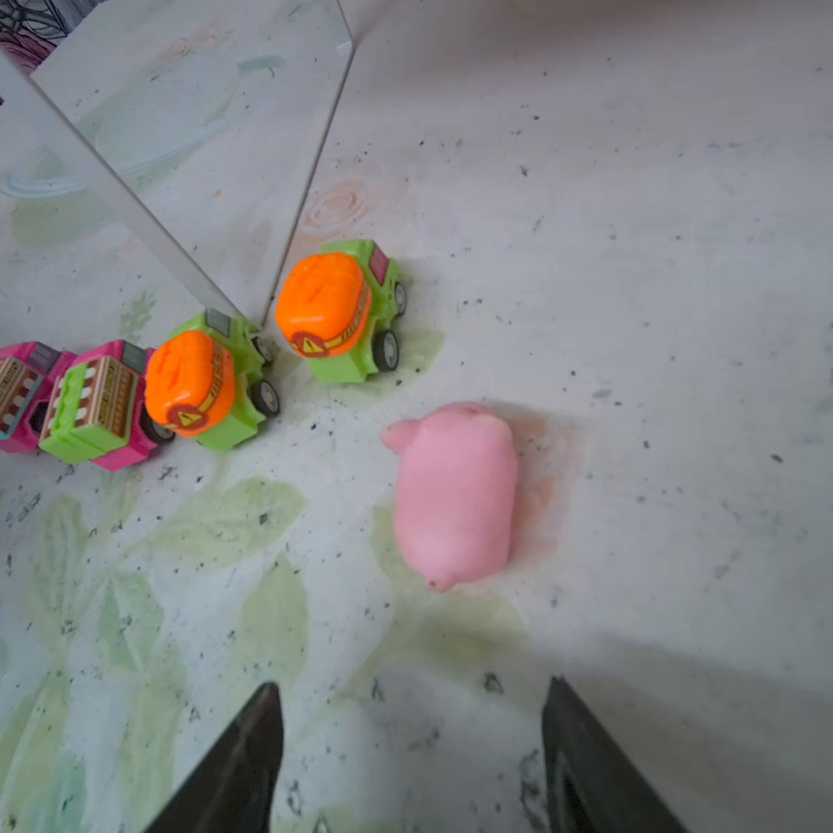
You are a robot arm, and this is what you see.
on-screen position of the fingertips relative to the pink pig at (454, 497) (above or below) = below
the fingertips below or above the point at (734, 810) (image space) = above
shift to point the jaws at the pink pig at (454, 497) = 1.1 cm to the right, then 2.7 cm up
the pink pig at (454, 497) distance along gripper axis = 3.0 cm
